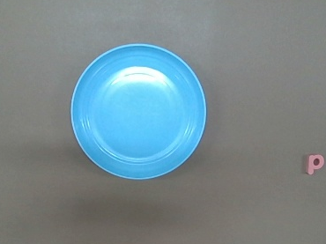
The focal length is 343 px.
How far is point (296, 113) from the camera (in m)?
0.526
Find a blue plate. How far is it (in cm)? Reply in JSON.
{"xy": [138, 110], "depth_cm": 51.7}
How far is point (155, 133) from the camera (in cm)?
52.4
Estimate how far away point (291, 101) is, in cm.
52.2
